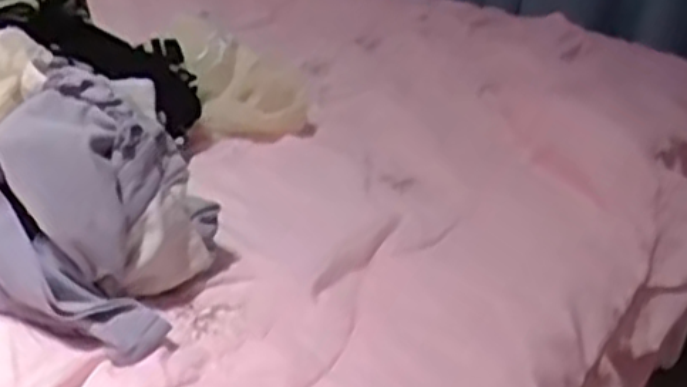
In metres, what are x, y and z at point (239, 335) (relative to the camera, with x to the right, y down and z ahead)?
(-0.066, 0.090, 0.580)

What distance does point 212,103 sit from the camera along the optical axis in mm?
873

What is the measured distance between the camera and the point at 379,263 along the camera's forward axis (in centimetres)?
67.8

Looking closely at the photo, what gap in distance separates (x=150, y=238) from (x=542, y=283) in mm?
291

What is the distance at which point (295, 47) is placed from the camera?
131.1cm

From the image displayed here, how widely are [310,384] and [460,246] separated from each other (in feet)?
0.736

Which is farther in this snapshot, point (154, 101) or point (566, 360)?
point (154, 101)

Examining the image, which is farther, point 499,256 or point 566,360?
point 499,256

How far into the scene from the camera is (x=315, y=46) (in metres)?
1.296

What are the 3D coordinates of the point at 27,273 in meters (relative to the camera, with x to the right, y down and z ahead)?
(-0.188, 0.048, 0.550)

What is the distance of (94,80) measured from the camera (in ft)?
1.937

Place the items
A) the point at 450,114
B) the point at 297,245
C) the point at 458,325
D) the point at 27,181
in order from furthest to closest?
the point at 450,114 > the point at 297,245 > the point at 458,325 > the point at 27,181

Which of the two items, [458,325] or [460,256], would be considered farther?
[460,256]

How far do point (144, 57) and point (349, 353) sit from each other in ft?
1.332

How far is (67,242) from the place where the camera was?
1.786ft

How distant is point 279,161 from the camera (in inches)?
32.43

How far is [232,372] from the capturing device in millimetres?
542

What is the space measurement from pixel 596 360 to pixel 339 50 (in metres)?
0.725

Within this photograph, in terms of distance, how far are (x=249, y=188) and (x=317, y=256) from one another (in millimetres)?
124

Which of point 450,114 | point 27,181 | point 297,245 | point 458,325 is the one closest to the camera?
point 27,181

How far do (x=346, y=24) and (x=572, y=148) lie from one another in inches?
20.62

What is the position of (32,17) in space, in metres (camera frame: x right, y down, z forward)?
(-0.281, -0.159, 0.829)

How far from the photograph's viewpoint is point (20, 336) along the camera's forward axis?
547 mm
